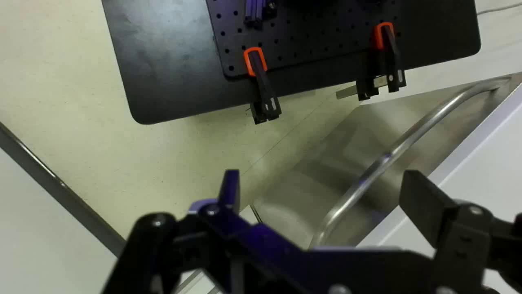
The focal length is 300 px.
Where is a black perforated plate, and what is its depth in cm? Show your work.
Position in the image: (316, 32)
Opposite edges: (215, 38), (370, 38)
Apparent size = 370 - 215 = 155 px
True size ≈ 23.3 cm
Depth = focal length · true size / apparent size = 300 · 23.3 / 155 = 45.1 cm
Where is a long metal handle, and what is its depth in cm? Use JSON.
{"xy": [388, 157], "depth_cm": 51.2}
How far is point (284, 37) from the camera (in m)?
0.427
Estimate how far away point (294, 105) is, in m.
1.365
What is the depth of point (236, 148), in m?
1.337
